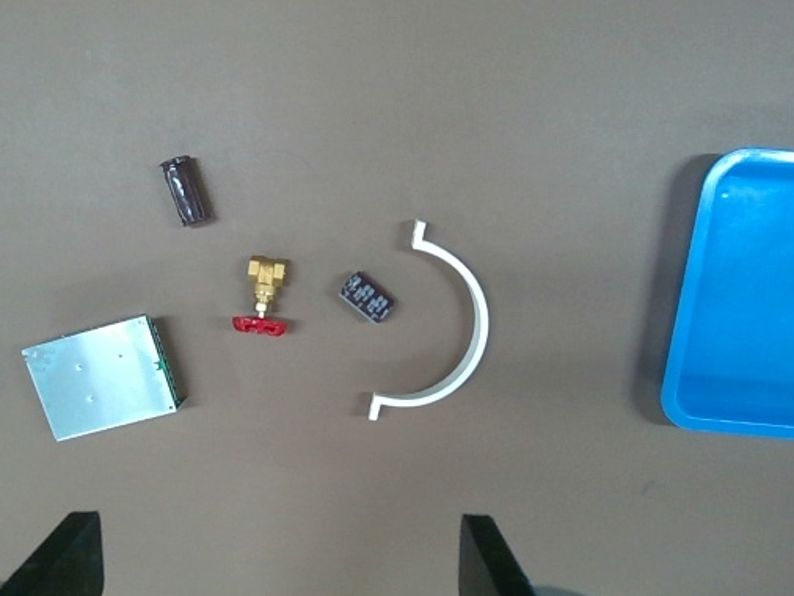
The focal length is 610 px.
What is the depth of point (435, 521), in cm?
64.1
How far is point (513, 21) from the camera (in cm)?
54.2
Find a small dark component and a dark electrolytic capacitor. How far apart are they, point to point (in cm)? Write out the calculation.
Small dark component: pixel (361, 289), depth ≈ 57.3 cm
Dark electrolytic capacitor: pixel (179, 170), depth ≈ 55.9 cm
Offset across the image ≈ 20.0 cm
Depth offset = 57.3 − 55.9 = 1.4 cm
Total distance = √(offset across the image² + depth offset²) = √(20.0² + 1.4²) = 20.0 cm
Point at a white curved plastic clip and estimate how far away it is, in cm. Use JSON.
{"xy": [437, 391], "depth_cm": 59.0}
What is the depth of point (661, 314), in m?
0.59
